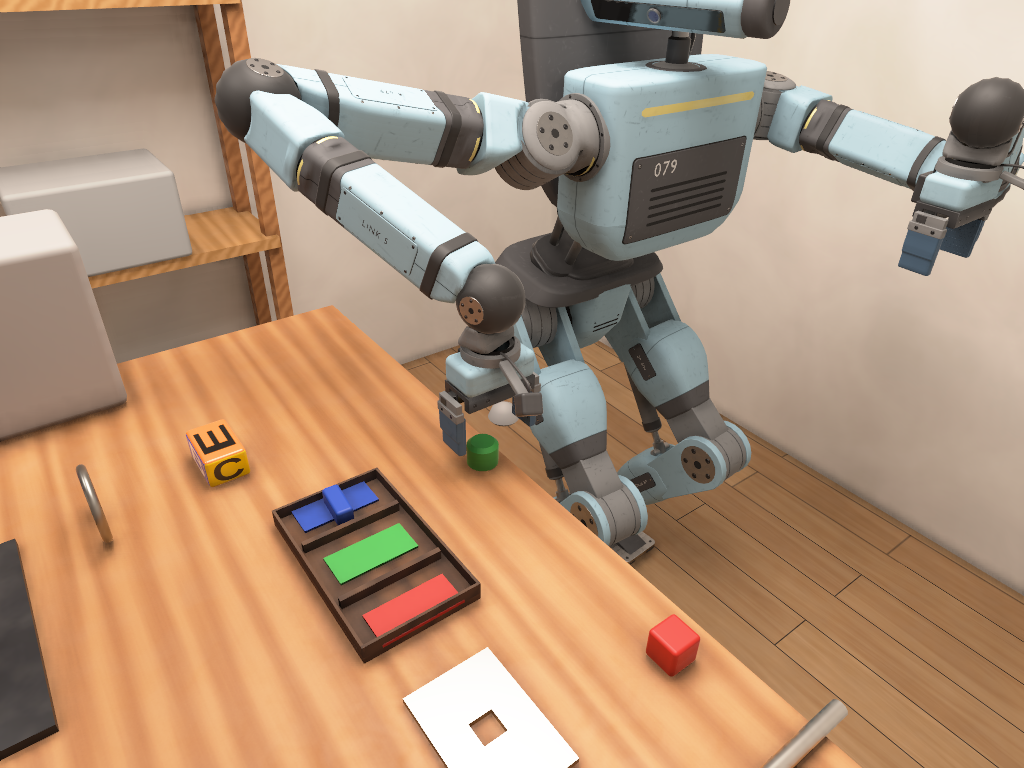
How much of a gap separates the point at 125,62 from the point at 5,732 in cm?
177.8

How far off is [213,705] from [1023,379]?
6.266 ft

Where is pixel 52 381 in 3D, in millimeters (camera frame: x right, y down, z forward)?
(-590, -3, 912)

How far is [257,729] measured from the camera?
59.8 centimetres

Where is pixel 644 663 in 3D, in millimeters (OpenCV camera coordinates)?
(123, 259, 659)

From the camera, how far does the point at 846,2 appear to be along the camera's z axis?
180.1 centimetres

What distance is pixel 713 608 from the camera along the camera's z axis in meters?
1.852

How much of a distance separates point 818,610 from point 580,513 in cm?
83.6

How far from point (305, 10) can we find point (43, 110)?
29.30 inches

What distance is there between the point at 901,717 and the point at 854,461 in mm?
808

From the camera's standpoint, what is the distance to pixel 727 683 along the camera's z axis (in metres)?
0.643

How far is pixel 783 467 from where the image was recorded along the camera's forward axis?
2343mm

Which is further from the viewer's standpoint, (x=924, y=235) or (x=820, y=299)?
(x=820, y=299)

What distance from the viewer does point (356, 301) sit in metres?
2.580

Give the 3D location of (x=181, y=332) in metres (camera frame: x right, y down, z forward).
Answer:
(-1.044, -0.163, 2.243)

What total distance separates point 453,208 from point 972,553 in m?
1.997

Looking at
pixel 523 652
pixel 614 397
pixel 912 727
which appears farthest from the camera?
pixel 614 397

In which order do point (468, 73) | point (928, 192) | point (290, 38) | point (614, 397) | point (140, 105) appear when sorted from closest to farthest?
point (928, 192)
point (140, 105)
point (290, 38)
point (468, 73)
point (614, 397)

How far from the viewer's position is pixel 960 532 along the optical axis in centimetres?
199.6

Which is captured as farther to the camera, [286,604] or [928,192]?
[928,192]

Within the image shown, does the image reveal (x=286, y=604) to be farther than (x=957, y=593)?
No

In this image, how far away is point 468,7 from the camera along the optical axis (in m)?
2.329

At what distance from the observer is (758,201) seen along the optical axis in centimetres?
218.8
